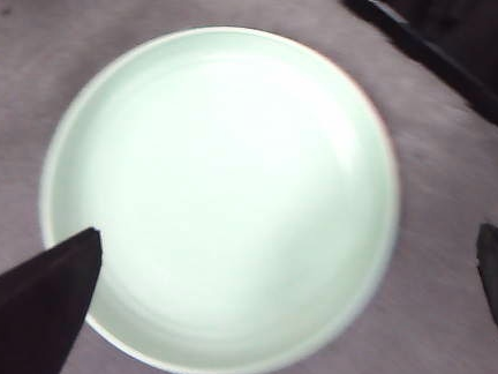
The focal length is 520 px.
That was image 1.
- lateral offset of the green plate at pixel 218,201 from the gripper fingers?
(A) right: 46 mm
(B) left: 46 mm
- (B) left: 46 mm
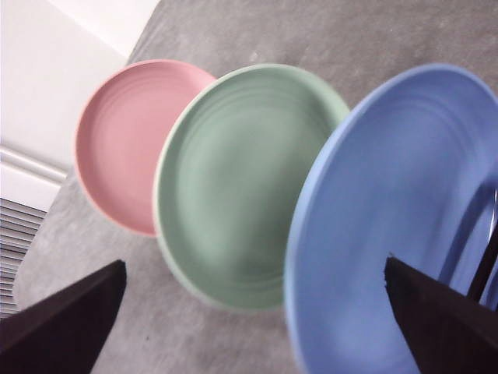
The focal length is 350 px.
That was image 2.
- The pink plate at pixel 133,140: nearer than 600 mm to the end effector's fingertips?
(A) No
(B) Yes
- (B) Yes
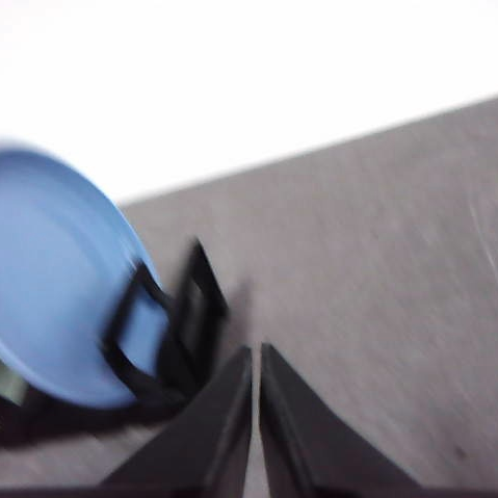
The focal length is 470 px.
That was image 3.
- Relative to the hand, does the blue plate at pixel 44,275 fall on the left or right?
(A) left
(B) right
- (A) left
